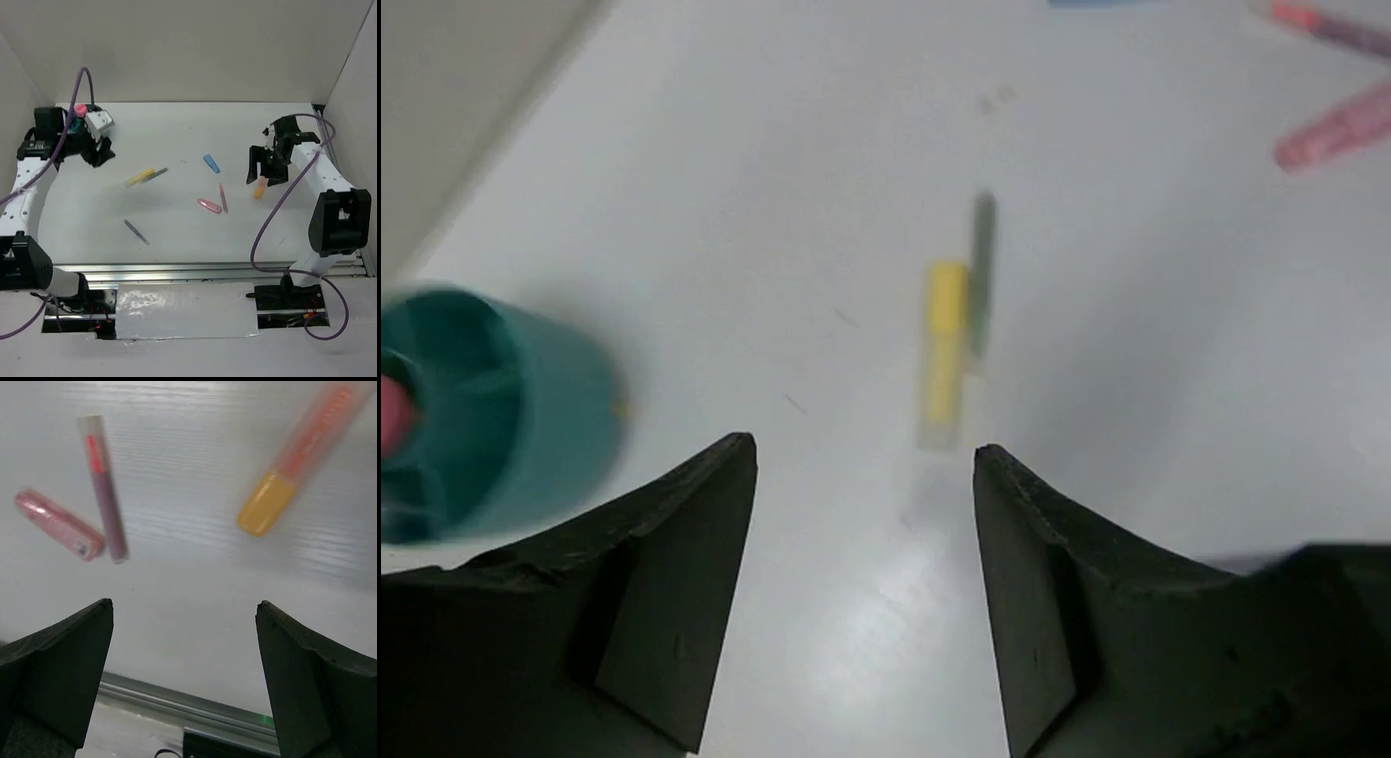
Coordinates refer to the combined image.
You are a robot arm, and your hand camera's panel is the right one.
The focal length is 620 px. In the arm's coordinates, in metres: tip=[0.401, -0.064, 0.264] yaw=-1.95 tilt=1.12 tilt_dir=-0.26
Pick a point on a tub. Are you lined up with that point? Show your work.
Tub: at (492, 411)
Going straight down, the gripper lands at: (969, 497)
Gap right in the picture ≈ -0.268 m
Gap up in the picture ≈ 0.045 m
Picture right, in the arm's axes = (cos(yaw), sin(yaw)) = (cos(-1.95), sin(-1.95)) = (-0.370, -0.929)
Picture up, in the arm's axes = (-sin(yaw), cos(yaw)) = (0.929, -0.370)
Move = gap right * picture right + gap up * picture up = -0.268 * (-0.370, -0.929) + 0.045 * (0.929, -0.370) = (0.141, 0.232) m
Goal = tip + move = (0.401, -0.064) + (0.141, 0.232) = (0.542, 0.168) m
Length of the move = sqrt(0.141^2 + 0.232^2) = 0.271 m
Lined up (within 0.02 m)? 0.271 >= 0.02, so no
